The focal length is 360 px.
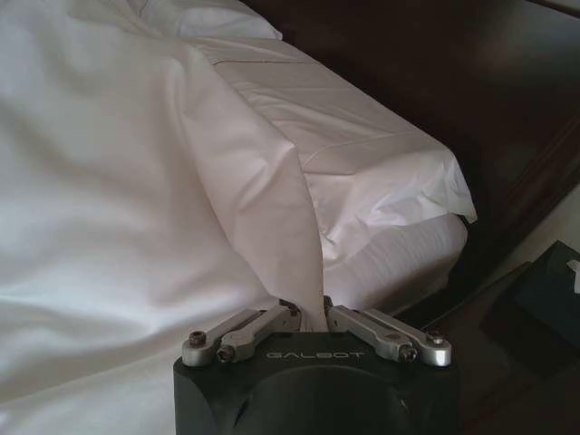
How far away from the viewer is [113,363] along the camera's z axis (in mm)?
353

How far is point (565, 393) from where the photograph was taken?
471mm

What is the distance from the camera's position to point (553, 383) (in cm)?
48.2

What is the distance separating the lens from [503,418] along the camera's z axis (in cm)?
43.1

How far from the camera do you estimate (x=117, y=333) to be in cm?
36.4

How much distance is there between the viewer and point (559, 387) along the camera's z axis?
0.479 metres
